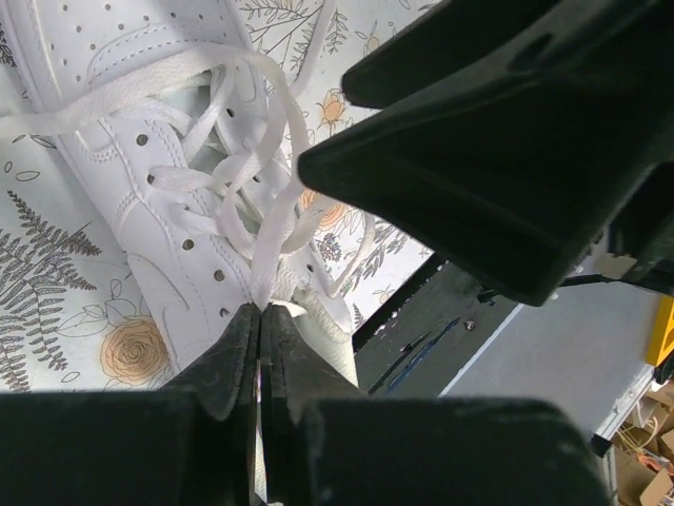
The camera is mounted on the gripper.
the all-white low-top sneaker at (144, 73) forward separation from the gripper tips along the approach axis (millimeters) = 59
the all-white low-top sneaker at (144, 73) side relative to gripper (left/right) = left
